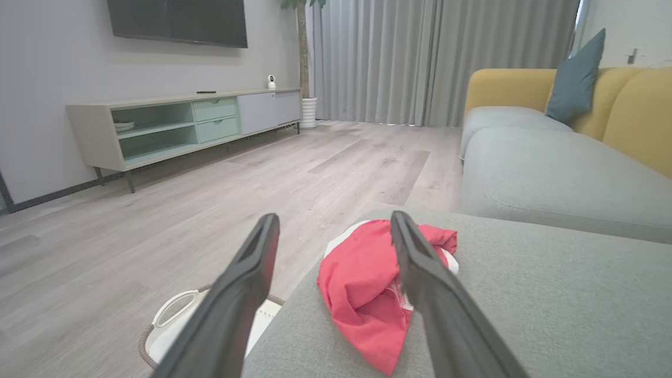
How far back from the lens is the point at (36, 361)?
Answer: approx. 2.1 feet
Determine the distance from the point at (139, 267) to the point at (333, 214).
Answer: approx. 2.7 feet
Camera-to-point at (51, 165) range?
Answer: approx. 5.1 feet
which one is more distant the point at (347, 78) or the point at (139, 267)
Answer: the point at (347, 78)
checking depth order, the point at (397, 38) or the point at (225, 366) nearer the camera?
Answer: the point at (225, 366)
